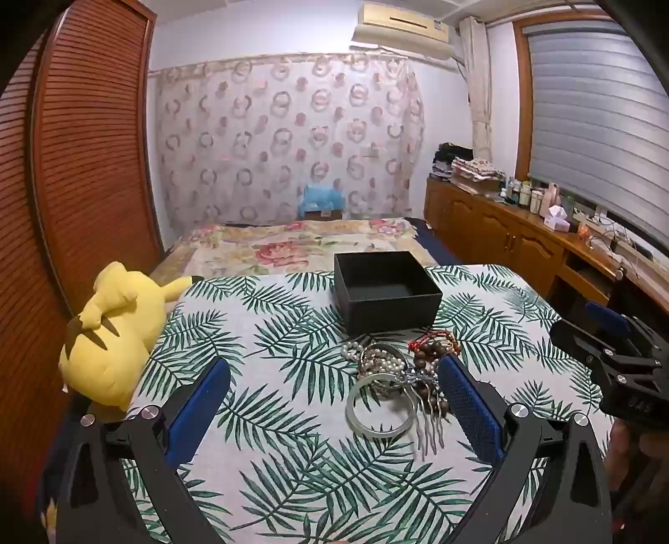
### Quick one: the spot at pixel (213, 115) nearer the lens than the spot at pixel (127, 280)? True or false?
False.

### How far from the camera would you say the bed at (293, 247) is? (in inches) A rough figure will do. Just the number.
50

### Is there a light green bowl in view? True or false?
False.

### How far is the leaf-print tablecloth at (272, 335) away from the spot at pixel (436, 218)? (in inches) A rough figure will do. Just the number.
84

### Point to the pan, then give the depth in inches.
Not in view.

